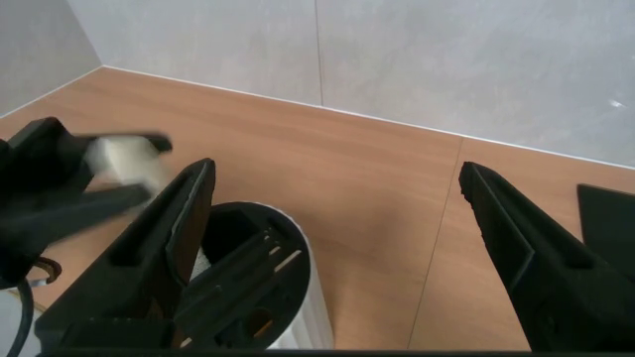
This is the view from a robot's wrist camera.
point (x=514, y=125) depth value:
56.8 cm.
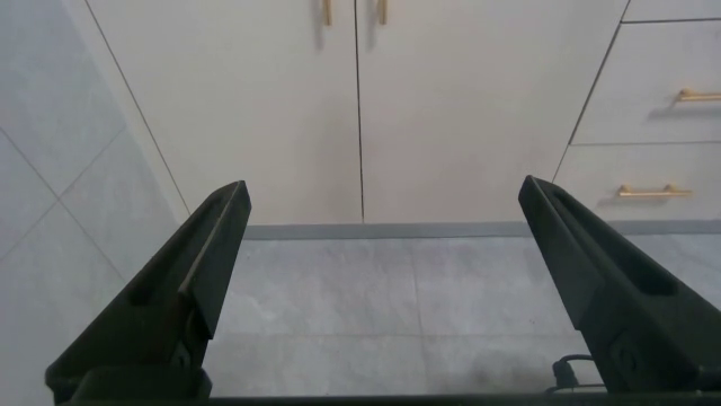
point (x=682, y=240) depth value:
93.8 cm.
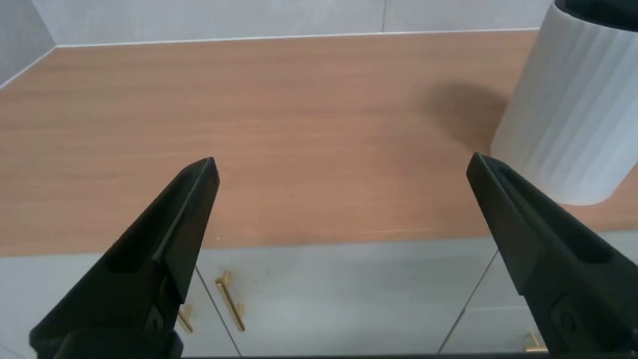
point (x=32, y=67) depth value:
68.8 cm.
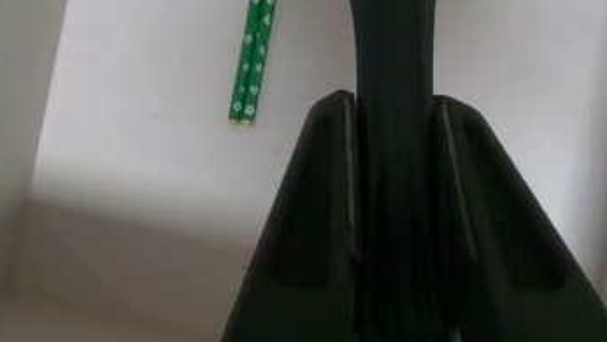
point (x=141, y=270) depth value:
36.3 cm.
